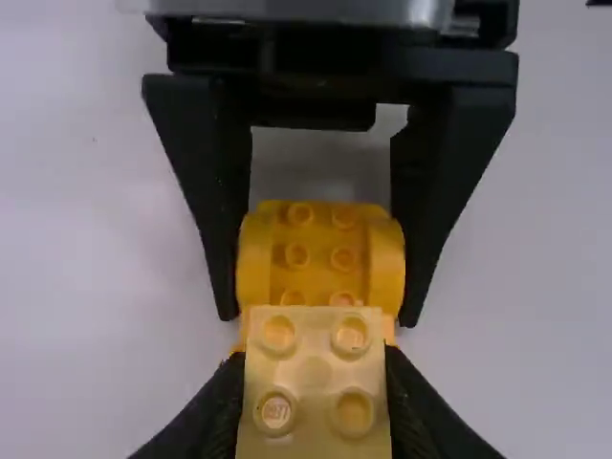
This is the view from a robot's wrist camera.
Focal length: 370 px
point 413,190 depth estimate	120 mm
point 248,305 depth estimate	117 mm
point 367,331 depth estimate	85 mm
point 224,163 depth estimate	105 mm
point 153,195 depth estimate	166 mm
